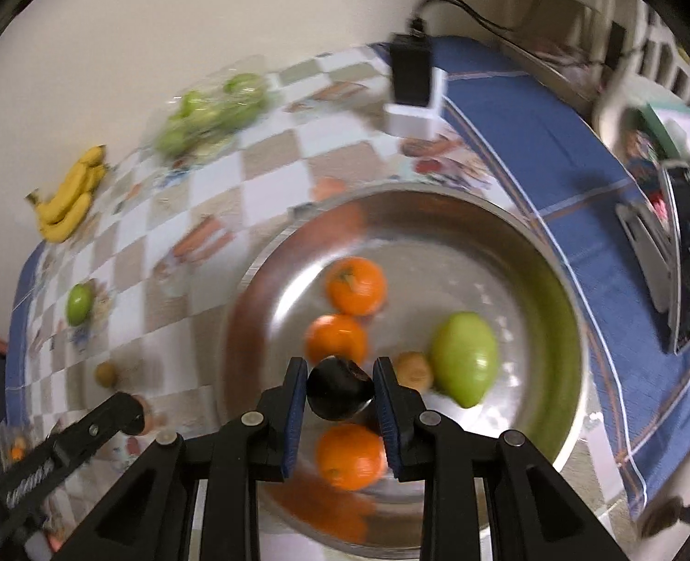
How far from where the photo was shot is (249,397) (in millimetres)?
166

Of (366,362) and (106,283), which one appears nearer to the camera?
(366,362)

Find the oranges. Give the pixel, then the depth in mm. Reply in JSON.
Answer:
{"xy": [355, 286], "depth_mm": 165}

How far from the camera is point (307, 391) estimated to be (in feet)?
0.395

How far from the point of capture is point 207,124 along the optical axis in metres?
0.282

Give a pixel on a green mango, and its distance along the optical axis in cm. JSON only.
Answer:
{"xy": [465, 357], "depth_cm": 13.4}

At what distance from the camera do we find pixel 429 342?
0.174 meters

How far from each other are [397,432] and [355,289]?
99mm

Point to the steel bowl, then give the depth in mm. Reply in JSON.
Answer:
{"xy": [564, 308], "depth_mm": 136}

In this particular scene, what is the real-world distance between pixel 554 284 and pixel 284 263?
0.181 metres

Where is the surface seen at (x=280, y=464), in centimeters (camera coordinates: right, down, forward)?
(-1.7, 5.0, 6.4)

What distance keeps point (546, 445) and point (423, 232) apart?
16.6 centimetres

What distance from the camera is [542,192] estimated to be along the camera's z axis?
0.199 m

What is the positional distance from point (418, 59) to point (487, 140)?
10.7 cm

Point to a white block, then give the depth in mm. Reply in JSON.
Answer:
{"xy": [411, 122], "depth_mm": 229}

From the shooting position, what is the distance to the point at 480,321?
141 mm

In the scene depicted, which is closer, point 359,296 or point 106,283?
point 359,296

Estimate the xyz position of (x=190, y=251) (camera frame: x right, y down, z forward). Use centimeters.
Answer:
(-14.7, -2.9, 24.1)

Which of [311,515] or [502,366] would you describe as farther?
[502,366]

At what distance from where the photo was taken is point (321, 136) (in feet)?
0.877

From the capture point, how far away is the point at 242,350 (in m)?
0.174

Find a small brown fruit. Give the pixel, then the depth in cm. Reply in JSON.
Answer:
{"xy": [413, 371], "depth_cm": 14.8}
